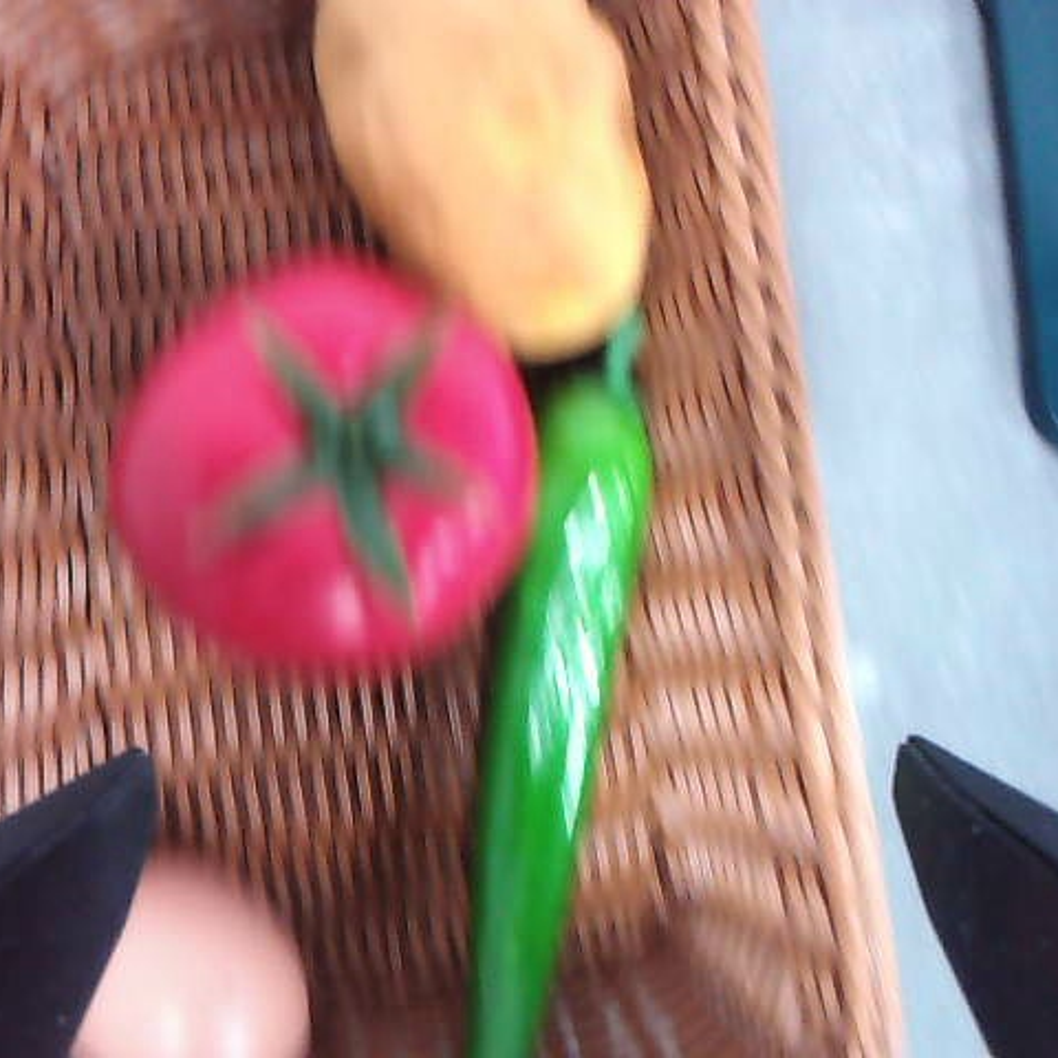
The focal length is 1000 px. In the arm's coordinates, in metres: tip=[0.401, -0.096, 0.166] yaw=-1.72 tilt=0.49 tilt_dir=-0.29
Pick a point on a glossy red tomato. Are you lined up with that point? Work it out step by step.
Glossy red tomato: pixel (327, 457)
Going straight down, the gripper lands at: (501, 719)
Offset right in the picture: about -0.033 m
Offset up in the picture: about 0.051 m
Picture right, in the arm's axes = (cos(yaw), sin(yaw)) = (cos(-1.72), sin(-1.72)) = (-0.149, -0.989)
Picture up, in the arm's axes = (-sin(yaw), cos(yaw)) = (0.989, -0.149)
Move = offset right * picture right + offset up * picture up = -0.033 * (-0.149, -0.989) + 0.051 * (0.989, -0.149) = (0.055, 0.025) m
Goal = tip + move = (0.401, -0.096) + (0.055, 0.025) = (0.456, -0.071) m
Distance to move = sqrt(0.055^2 + 0.025^2) = 0.060 m
Lined up (within 0.02 m)? 0.060 >= 0.02, so no
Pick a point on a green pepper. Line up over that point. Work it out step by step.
Green pepper: pixel (558, 662)
Going straight down, the gripper lands at: (501, 719)
Offset right in the picture: about 0.013 m
Offset up in the picture: about 0.013 m
Picture right, in the arm's axes = (cos(yaw), sin(yaw)) = (cos(-1.72), sin(-1.72)) = (-0.149, -0.989)
Picture up, in the arm's axes = (-sin(yaw), cos(yaw)) = (0.989, -0.149)
Move = offset right * picture right + offset up * picture up = 0.013 * (-0.149, -0.989) + 0.013 * (0.989, -0.149) = (0.011, -0.015) m
Goal = tip + move = (0.401, -0.096) + (0.011, -0.015) = (0.412, -0.111) m
Distance to move = sqrt(0.011^2 + (-0.015)^2) = 0.019 m
Lined up already (within 0.02 m)? 0.019 < 0.02, so yes
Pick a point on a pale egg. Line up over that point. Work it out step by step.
Pale egg: pixel (195, 970)
Going straight down, the gripper lands at: (501, 719)
Offset right in the picture: about -0.063 m
Offset up in the picture: about -0.049 m
Picture right, in the arm's axes = (cos(yaw), sin(yaw)) = (cos(-1.72), sin(-1.72)) = (-0.149, -0.989)
Picture up, in the arm's axes = (-sin(yaw), cos(yaw)) = (0.989, -0.149)
Move = offset right * picture right + offset up * picture up = -0.063 * (-0.149, -0.989) + (-0.049) * (0.989, -0.149) = (-0.039, 0.070) m
Goal = tip + move = (0.401, -0.096) + (-0.039, 0.070) = (0.362, -0.026) m
Distance to move = sqrt((-0.039)^2 + 0.070^2) = 0.080 m
Lined up already (within 0.02 m)? 0.080 >= 0.02, so no
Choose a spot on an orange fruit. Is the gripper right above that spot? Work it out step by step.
Orange fruit: pixel (481, 157)
Going straight down, the gripper lands at: (501, 719)
Offset right in the picture: about -0.005 m
Offset up in the picture: about 0.113 m
Picture right, in the arm's axes = (cos(yaw), sin(yaw)) = (cos(-1.72), sin(-1.72)) = (-0.149, -0.989)
Picture up, in the arm's axes = (-sin(yaw), cos(yaw)) = (0.989, -0.149)
Move = offset right * picture right + offset up * picture up = -0.005 * (-0.149, -0.989) + 0.113 * (0.989, -0.149) = (0.113, -0.012) m
Goal = tip + move = (0.401, -0.096) + (0.113, -0.012) = (0.514, -0.108) m
Distance to move = sqrt(0.113^2 + (-0.012)^2) = 0.114 m
Lined up (within 0.02 m)? 0.114 >= 0.02, so no
